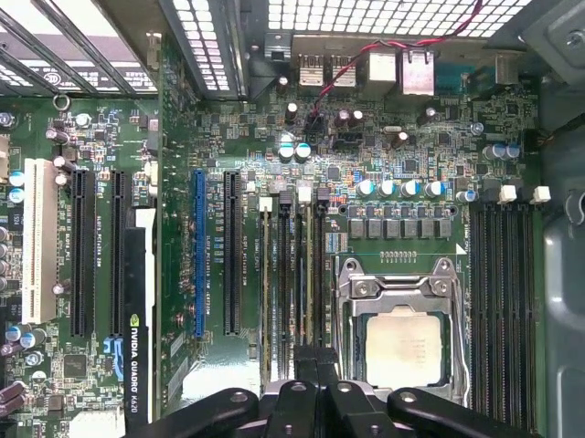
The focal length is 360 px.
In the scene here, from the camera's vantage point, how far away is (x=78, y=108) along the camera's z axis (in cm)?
20.2

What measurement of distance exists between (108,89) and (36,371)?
159mm

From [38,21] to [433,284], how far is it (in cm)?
22.1

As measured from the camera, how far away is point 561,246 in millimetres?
212

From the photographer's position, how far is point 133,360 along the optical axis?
0.437 feet

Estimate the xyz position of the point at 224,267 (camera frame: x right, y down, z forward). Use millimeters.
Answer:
(-37, 24, 203)

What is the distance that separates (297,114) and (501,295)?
160 mm

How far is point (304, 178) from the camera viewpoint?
8.23 inches

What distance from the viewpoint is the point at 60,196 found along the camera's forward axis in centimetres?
19.9

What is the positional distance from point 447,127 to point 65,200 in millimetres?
225

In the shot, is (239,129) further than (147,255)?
Yes

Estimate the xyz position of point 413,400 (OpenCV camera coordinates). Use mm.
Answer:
(34, 49, 99)

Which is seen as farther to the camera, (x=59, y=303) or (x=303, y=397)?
(x=59, y=303)

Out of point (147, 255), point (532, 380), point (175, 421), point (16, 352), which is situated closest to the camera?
point (175, 421)

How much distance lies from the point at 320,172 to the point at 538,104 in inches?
5.64

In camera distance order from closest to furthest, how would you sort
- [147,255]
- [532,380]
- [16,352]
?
[147,255]
[16,352]
[532,380]

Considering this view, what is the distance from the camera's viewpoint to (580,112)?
0.619ft

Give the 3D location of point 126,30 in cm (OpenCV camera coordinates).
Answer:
(-6.2, -7.3, 13.5)

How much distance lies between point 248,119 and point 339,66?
0.192ft

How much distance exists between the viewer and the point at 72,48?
0.504 feet

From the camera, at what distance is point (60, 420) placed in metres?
0.196

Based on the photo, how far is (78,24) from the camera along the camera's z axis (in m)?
0.135

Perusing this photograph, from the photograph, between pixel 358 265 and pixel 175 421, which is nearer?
pixel 175 421
